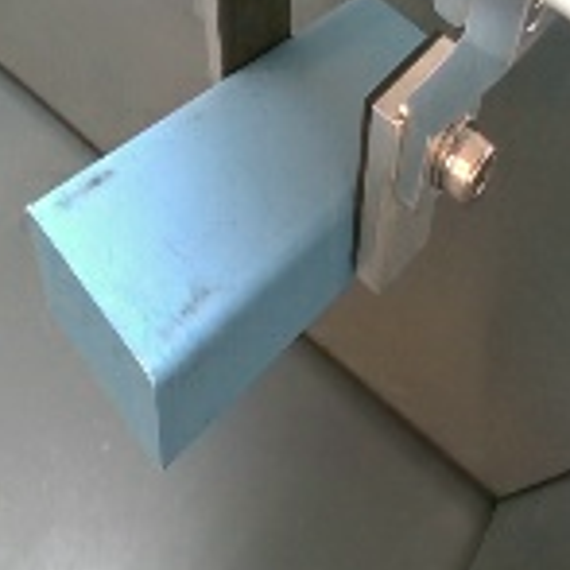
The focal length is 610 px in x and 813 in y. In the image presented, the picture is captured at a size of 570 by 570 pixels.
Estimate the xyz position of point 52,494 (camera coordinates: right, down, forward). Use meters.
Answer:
(-0.097, 0.065, 0.250)

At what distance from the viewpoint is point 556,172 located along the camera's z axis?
0.775ft

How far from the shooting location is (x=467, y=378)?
25.8 centimetres

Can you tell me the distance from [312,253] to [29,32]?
288 millimetres

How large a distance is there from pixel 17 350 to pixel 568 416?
9.48 inches

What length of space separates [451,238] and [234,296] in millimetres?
169

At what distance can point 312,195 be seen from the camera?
0.394 ft

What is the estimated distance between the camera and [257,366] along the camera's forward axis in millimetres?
119

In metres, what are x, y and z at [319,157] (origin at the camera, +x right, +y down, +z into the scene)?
(0.007, -0.020, 0.126)

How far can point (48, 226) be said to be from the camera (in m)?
0.111

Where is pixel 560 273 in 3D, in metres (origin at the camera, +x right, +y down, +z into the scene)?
(0.109, -0.003, 0.239)

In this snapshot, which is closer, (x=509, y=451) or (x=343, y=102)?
(x=343, y=102)

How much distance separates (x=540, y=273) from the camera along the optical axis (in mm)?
242

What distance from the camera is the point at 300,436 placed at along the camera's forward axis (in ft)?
0.888

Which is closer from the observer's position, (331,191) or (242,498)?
(331,191)

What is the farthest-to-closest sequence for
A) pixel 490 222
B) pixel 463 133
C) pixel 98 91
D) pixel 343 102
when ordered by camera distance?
pixel 98 91 > pixel 490 222 > pixel 343 102 > pixel 463 133

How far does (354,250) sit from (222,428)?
6.09 inches

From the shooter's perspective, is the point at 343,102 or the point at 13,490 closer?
the point at 343,102

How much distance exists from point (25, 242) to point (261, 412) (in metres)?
0.138

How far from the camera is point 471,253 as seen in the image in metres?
0.252

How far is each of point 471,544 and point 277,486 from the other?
0.277 feet

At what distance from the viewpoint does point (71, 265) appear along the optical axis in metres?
0.107

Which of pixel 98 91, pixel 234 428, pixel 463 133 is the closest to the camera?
pixel 463 133
